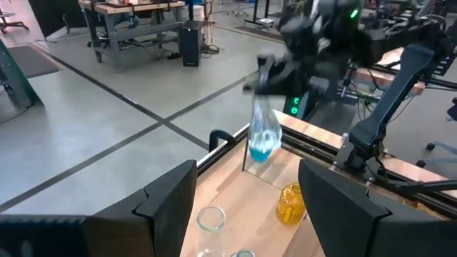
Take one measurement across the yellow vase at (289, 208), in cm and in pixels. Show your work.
Actual span: about 8.9 cm
Endpoints: (284, 187), (294, 224)
Span in the image = sqrt((294 - 284)^2 + (224 - 187)^2) = 38 px
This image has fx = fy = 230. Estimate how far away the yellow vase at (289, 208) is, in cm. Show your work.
Depth = focal length * actual span / span in the image = 230 * 8.9 / 38 = 53.9 cm
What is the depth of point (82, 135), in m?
2.168
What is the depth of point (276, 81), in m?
0.363
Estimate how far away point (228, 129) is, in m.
2.372
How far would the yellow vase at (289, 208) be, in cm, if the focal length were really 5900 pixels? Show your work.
Depth = focal length * actual span / span in the image = 5900 * 8.9 / 38 = 1381.8 cm
